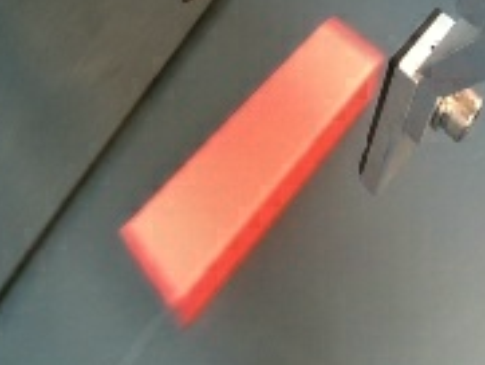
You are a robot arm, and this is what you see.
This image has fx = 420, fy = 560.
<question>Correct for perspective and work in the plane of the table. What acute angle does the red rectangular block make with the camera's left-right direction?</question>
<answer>Around 45 degrees.</answer>
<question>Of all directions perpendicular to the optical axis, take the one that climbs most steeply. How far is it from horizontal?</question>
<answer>Around 32 degrees.</answer>
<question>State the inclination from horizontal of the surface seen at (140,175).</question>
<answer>Around 0 degrees.</answer>
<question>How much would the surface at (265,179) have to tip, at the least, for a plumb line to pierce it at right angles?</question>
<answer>Around 3 degrees.</answer>
